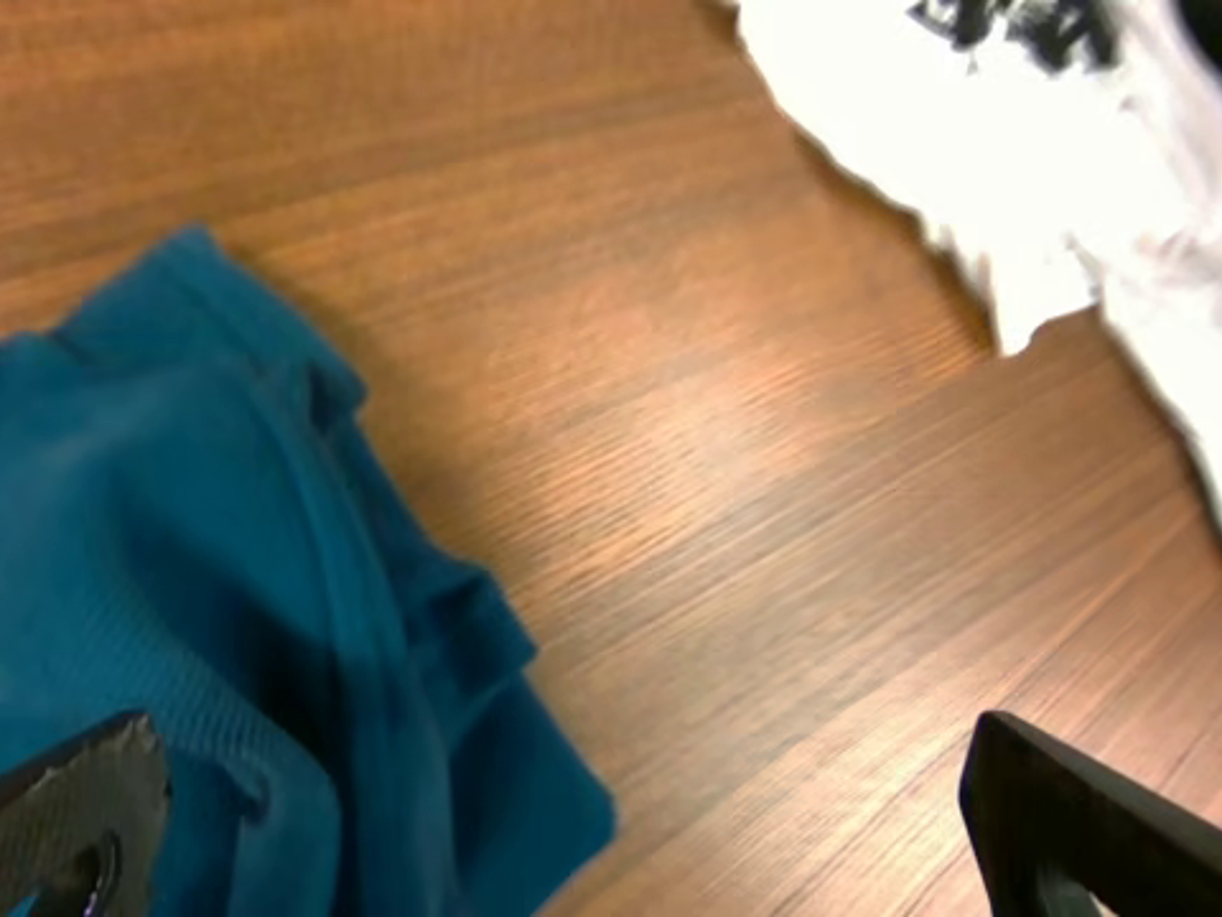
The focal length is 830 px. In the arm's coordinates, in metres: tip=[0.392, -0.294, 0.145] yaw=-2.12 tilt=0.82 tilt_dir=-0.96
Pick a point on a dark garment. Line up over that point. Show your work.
Dark garment: pixel (87, 531)
Going straight down, the gripper lands at: (364, 719)
Error right in the image ≈ -0.068 m
Error up in the image ≈ 0.040 m
Image right, in the arm's axes = (cos(yaw), sin(yaw)) = (cos(-2.12), sin(-2.12)) = (-0.522, -0.853)
Image up, in the arm's axes = (-sin(yaw), cos(yaw)) = (0.853, -0.522)
Move = error right * image right + error up * image up = -0.068 * (-0.522, -0.853) + 0.040 * (0.853, -0.522) = (0.070, 0.037) m
New position = tip + move = (0.392, -0.294) + (0.070, 0.037) = (0.462, -0.257) m
Length of the move = sqrt(0.070^2 + 0.037^2) = 0.079 m
Lined up to begin with (within 0.02 m)? 0.079 >= 0.02, so no
